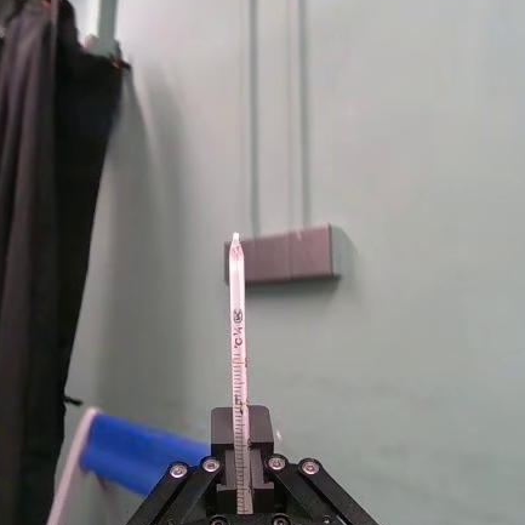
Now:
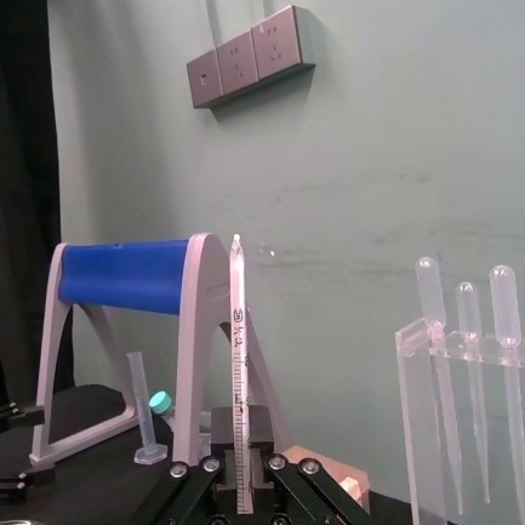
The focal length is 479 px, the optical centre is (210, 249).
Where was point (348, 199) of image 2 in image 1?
[360, 403]
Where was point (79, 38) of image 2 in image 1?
[127, 191]
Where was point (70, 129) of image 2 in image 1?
[100, 265]
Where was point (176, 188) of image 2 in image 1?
[193, 348]
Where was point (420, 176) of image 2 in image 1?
[429, 399]
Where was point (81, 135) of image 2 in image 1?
[110, 273]
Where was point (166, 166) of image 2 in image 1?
[187, 325]
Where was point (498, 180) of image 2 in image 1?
[502, 422]
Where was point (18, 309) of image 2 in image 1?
[19, 447]
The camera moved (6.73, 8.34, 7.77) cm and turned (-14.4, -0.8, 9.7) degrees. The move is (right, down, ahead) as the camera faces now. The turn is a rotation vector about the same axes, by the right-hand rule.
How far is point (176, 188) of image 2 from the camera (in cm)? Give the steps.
Same point in image 1: (193, 348)
Lens distortion: small
With the camera's turn undone = (193, 348) rotated by (14.4, 0.8, -9.7) degrees = (206, 228)
Shift in y = 228 - 188 = 40 px
Pixels from centre = 228 - 249 = -21 px
Depth = (focal length * move down - pixels from centre * move ahead) / shift = (479 * 8.34 - (-21) * 7.77) / 40 = (3994.86 - (-163.17)) / 40 = 4158.03 / 40 = 104.0 cm
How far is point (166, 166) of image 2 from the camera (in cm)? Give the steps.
Same point in image 1: (187, 325)
Lens distortion: small
With the camera's turn undone = (187, 325) rotated by (14.4, 0.8, -9.7) degrees = (197, 207)
Shift in y = 207 - 166 = 41 px
Pixels from centre = 207 - 249 = -42 px
Depth = (focal length * move down - pixels from centre * move ahead) / shift = (479 * 8.34 - (-42) * 7.77) / 41 = (3994.86 - (-326.34)) / 41 = 4321.2 / 41 = 105.4 cm
